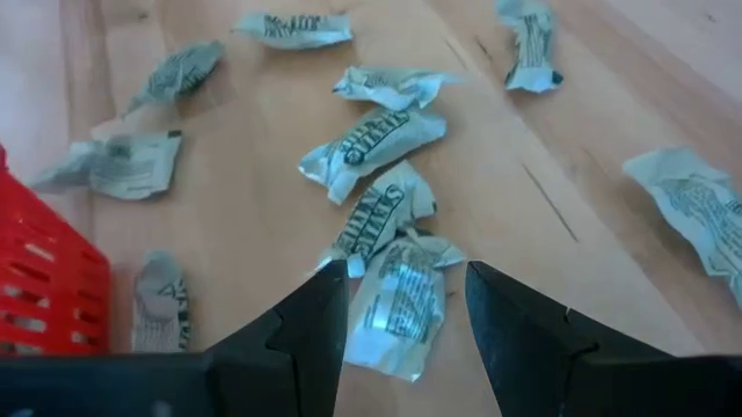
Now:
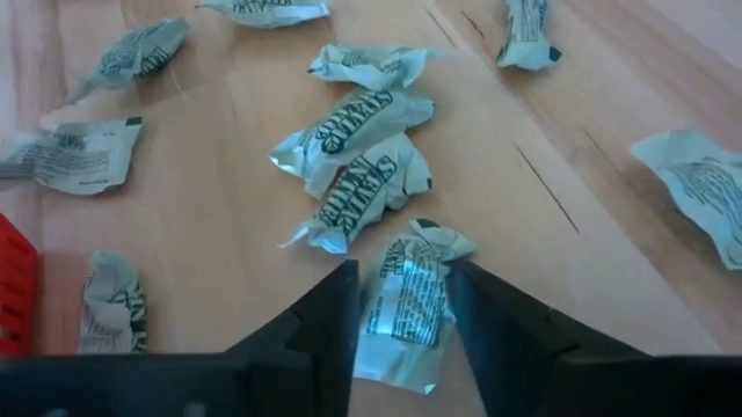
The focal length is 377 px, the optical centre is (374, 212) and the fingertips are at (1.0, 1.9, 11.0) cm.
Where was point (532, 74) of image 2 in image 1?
[536, 96]
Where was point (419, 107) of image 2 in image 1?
[433, 125]
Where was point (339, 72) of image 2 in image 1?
[361, 92]
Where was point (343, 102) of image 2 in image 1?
[365, 119]
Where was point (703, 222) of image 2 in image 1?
[687, 233]
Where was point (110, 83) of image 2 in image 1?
[156, 100]
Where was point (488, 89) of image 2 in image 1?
[496, 109]
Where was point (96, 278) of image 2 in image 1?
[148, 273]
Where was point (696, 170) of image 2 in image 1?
[682, 186]
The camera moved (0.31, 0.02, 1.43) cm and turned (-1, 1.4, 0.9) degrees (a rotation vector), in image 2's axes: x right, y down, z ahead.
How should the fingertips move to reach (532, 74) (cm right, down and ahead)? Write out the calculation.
Same point in image 1: (536, 96)
Lens distortion: small
Corrected for the turn = (536, 96) rotated by (1, -1.4, -0.9) degrees = (524, 88)
Parallax in y = 88 − 74 = 14 px
Pixels from centre = 88 − 212 = -124 px
Depth = (focal length × move down − pixels from centre × move ahead) ÷ parallax = (377 × 0.02 − (-124) × 1.43) ÷ 14 = (7.54 − (-177.32)) ÷ 14 = 184.86 ÷ 14 = 13.2 cm
Right of the camera = (x − centre x) × depth ÷ focal length = (532 − 374) × 13.2 ÷ 377 = 5.5 cm
Down from the camera = (y − centre y) × depth ÷ focal length = (74 − 212) × 13.2 ÷ 377 = -4.8 cm
From the fingertips = (right, down, depth) − fingertips = (5.5, -4.8, 13.2) − (1.0, 1.9, 11.0) = (4.5, -6.7, 2.2) cm
Would the fingertips close on that exact spot? no
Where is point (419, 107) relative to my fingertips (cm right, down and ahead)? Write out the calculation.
Same point in image 1: (433, 125)
Lens distortion: small
Corrected for the turn = (433, 125) rotated by (1, -1.4, -0.9) degrees = (422, 118)
Parallax in y = 118 − 107 = 11 px
Pixels from centre = 118 − 212 = -94 px
Depth = (focal length × move down − pixels from centre × move ahead) ÷ parallax = (377 × 0.02 − (-94) × 1.43) ÷ 11 = (7.54 − (-134.42)) ÷ 11 = 141.96 ÷ 11 = 12.9 cm
Right of the camera = (x − centre x) × depth ÷ focal length = (419 − 374) × 12.9 ÷ 377 = 1.5 cm
Down from the camera = (y − centre y) × depth ÷ focal length = (107 − 212) × 12.9 ÷ 377 = -3.6 cm
From the fingertips = (right, down, depth) − fingertips = (1.5, -3.6, 12.9) − (1.0, 1.9, 11.0) = (0.5, -5.5, 1.9) cm
Would the fingertips close on that exact spot? no
